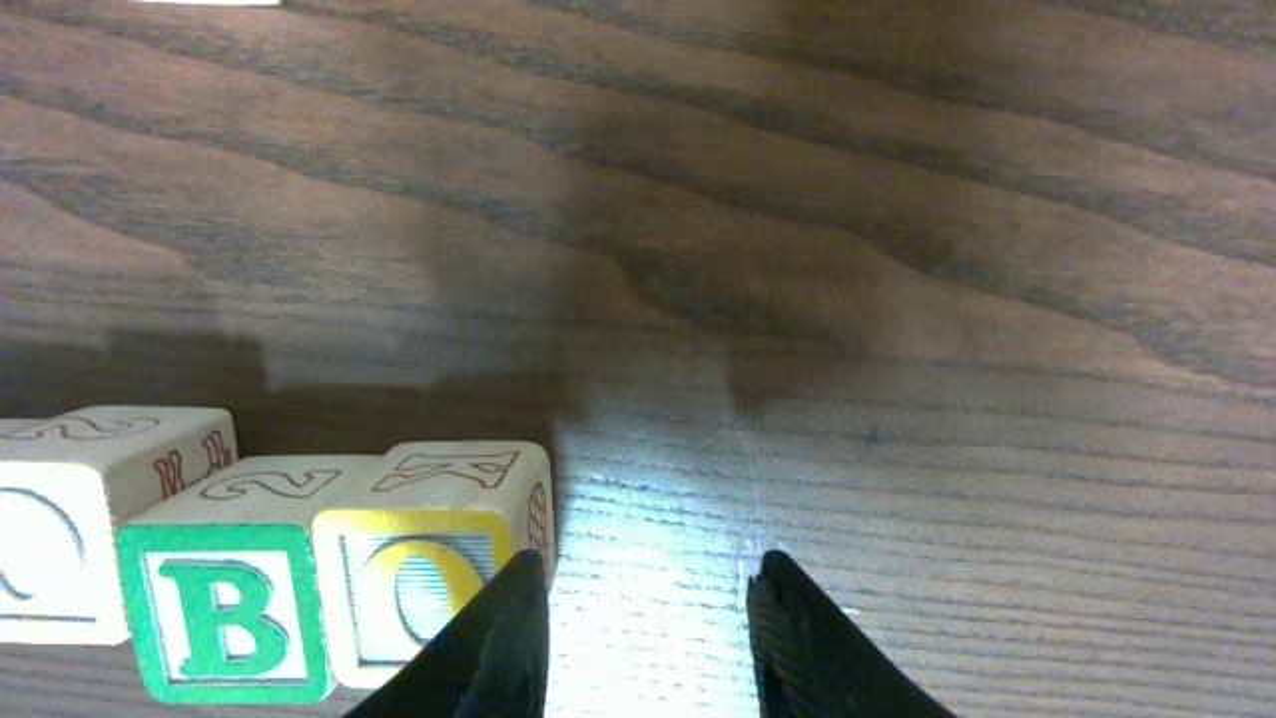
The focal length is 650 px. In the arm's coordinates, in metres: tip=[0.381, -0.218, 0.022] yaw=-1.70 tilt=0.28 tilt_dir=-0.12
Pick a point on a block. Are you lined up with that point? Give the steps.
Block: pixel (104, 459)
Where the gripper would land: (638, 509)
Gap right in the image: about -0.081 m
Gap up in the image: about 0.018 m
Image right, in the arm's axes = (cos(yaw), sin(yaw)) = (cos(-1.70), sin(-1.70)) = (-0.129, -0.992)
Image up, in the arm's axes = (-sin(yaw), cos(yaw)) = (0.992, -0.129)
Move = gap right * image right + gap up * image up = -0.081 * (-0.129, -0.992) + 0.018 * (0.992, -0.129) = (0.028, 0.078) m
New position = tip + move = (0.381, -0.218) + (0.028, 0.078) = (0.409, -0.140) m
Distance to move = sqrt(0.028^2 + 0.078^2) = 0.083 m
Lined up (within 0.02 m)? 0.083 >= 0.02, so no
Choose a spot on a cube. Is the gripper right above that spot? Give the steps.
Cube: pixel (214, 549)
Where the gripper would land: (638, 509)
Gap right in the image: about -0.062 m
Gap up in the image: about 0.005 m, ignoring height (the point only appears below the landing spot because of the viewpoint)
Image right, in the arm's axes = (cos(yaw), sin(yaw)) = (cos(-1.70), sin(-1.70)) = (-0.129, -0.992)
Image up, in the arm's axes = (-sin(yaw), cos(yaw)) = (0.992, -0.129)
Move = gap right * image right + gap up * image up = -0.062 * (-0.129, -0.992) + 0.005 * (0.992, -0.129) = (0.013, 0.061) m
New position = tip + move = (0.381, -0.218) + (0.013, 0.061) = (0.394, -0.157) m
Distance to move = sqrt(0.013^2 + 0.061^2) = 0.062 m
Lined up (within 0.02 m)? 0.062 >= 0.02, so no
